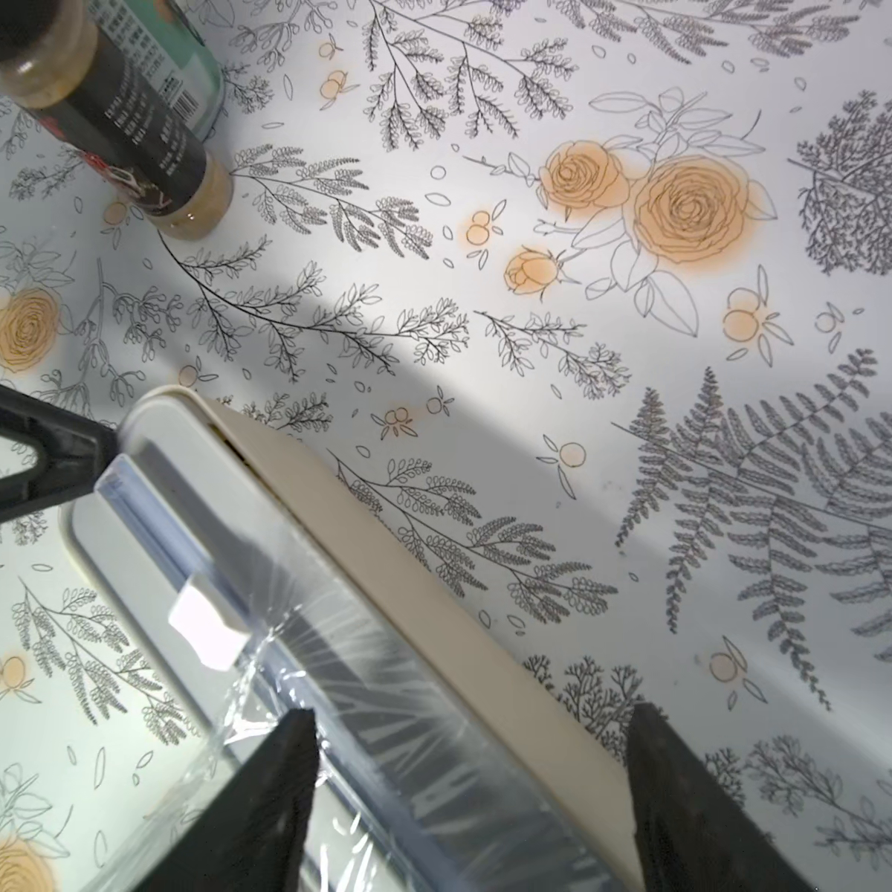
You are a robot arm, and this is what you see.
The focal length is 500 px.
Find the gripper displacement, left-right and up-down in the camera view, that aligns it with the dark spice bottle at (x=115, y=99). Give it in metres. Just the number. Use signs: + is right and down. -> -0.120, -0.111
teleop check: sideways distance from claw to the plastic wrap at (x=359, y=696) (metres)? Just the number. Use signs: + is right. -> -0.022
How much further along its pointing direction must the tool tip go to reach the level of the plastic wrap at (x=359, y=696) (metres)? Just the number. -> 0.008
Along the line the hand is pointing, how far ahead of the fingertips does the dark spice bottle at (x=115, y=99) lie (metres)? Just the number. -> 0.136
